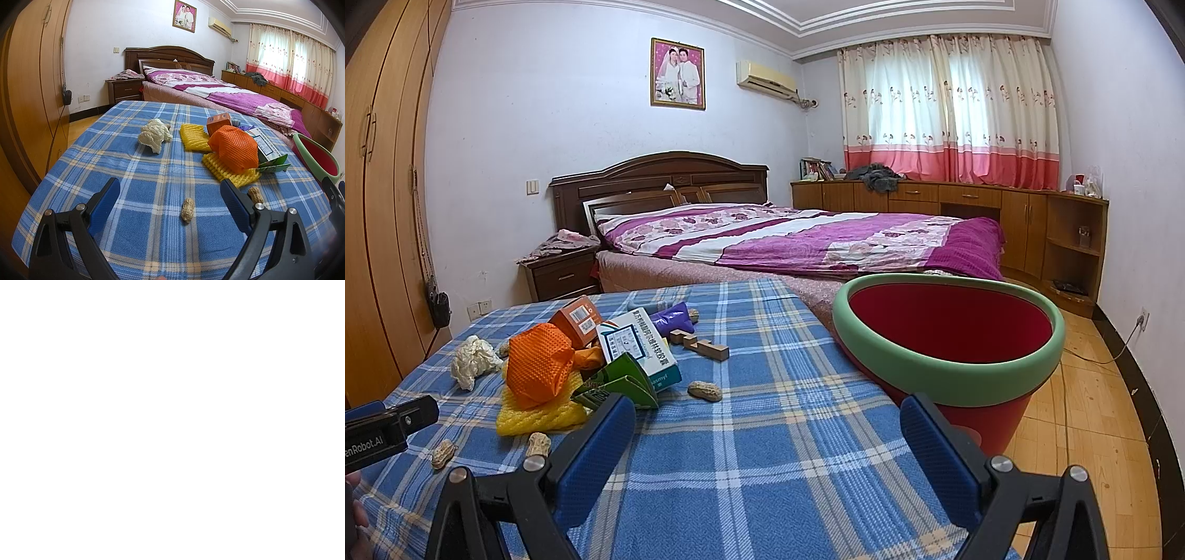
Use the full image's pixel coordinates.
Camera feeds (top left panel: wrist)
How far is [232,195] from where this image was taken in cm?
8.2

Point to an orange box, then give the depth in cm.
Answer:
(218, 123), 24.2 cm

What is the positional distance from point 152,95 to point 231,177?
4.902ft

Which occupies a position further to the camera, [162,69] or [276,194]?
[162,69]

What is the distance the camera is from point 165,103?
1.542 ft

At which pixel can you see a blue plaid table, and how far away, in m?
[134, 172], 0.179 m

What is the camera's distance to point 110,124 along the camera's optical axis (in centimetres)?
29.6

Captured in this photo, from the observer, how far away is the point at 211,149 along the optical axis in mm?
222

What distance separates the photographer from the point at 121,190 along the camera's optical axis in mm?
151

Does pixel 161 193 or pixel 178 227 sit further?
pixel 161 193

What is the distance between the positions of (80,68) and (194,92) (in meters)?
1.542

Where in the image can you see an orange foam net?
[235,148]

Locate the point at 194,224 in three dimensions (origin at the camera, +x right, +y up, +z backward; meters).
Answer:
(0.025, -0.089, -0.121)

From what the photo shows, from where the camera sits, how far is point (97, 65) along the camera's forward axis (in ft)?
4.585

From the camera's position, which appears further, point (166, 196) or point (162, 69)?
point (162, 69)

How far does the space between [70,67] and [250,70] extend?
379.0 cm

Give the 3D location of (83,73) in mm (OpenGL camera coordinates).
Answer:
(-1191, 942, -1332)

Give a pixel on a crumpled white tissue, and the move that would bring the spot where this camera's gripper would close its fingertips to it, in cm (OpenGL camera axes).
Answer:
(154, 135), offset (-2.7, 4.5, -8.3)

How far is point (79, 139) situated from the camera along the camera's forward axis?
23.0 cm

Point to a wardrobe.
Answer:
(28, 86)

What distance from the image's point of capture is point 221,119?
240 millimetres

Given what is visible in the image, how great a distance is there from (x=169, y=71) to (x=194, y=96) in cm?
100.3
